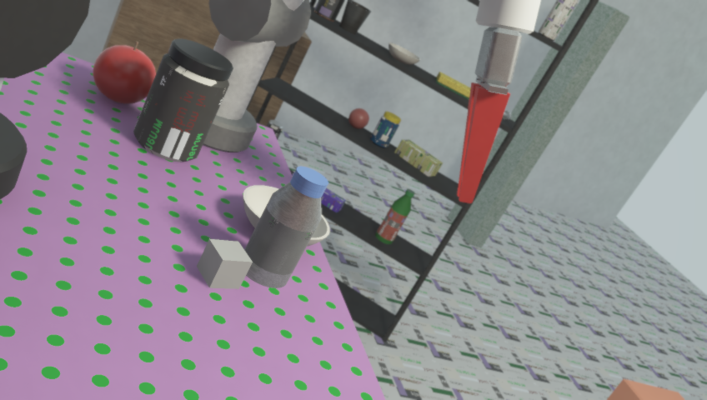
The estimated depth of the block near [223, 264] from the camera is 0.54 m.
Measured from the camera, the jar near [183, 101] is 0.69 m away.
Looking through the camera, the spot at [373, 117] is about 3.79 m away.
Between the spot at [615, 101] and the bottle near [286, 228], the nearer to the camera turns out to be the bottle near [286, 228].
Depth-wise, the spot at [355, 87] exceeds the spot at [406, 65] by 1.58 m.
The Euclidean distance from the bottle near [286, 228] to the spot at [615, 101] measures 4.43 m.
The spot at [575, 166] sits 4.75 m from the camera.
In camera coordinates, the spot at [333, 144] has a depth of 3.78 m.
